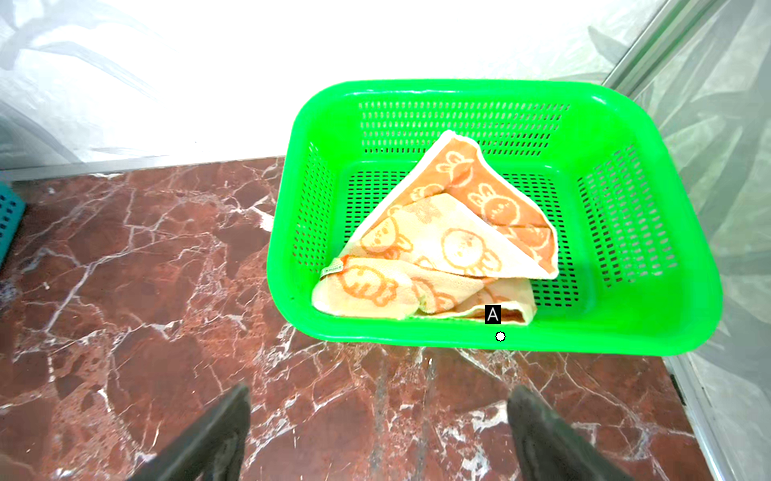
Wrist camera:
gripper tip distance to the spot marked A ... 154 mm
